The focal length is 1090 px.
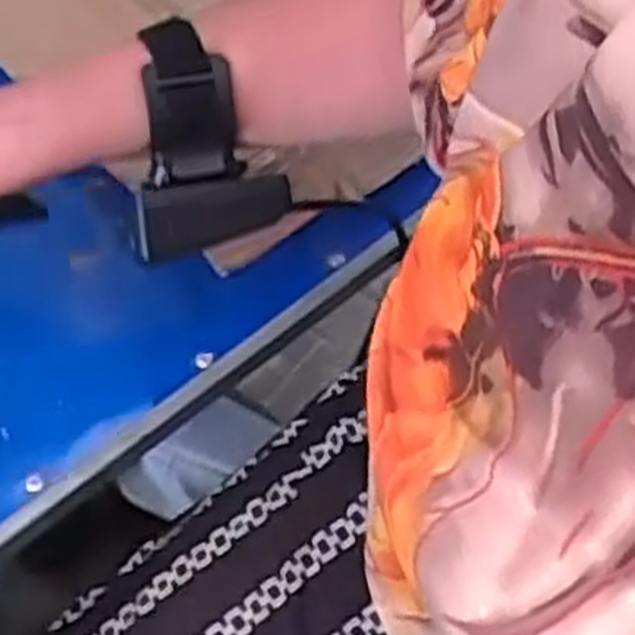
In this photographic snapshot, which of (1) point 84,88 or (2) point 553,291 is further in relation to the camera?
(1) point 84,88

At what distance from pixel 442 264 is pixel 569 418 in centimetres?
5.9

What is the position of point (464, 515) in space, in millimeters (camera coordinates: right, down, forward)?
(39, 52, 292)

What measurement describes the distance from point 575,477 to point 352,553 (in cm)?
21.6

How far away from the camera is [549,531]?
0.275m

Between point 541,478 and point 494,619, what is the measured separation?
4.3 centimetres

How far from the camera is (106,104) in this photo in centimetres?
44.1

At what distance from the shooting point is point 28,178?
1.464 ft

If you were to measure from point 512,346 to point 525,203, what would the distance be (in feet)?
0.119

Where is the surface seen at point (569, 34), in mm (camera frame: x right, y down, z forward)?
(64, -72, 273)

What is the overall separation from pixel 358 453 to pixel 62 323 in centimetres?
20.2

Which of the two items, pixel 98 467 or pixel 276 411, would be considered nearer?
pixel 98 467

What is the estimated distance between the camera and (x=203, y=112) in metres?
0.453

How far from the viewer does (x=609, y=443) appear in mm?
270

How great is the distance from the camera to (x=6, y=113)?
44.2 cm

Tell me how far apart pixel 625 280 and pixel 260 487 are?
281 mm

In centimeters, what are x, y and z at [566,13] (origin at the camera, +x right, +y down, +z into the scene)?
(6.3, -7.7, 27.2)

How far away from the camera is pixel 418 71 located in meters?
0.382

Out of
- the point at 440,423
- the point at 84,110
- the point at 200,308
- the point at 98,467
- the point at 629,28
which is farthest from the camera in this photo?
the point at 200,308

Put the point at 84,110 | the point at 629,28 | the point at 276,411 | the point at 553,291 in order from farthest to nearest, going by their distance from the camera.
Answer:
the point at 276,411
the point at 84,110
the point at 553,291
the point at 629,28

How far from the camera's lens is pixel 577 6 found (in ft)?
0.882

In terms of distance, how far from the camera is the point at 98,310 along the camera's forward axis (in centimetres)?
60.8

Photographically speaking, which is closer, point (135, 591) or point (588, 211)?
point (588, 211)
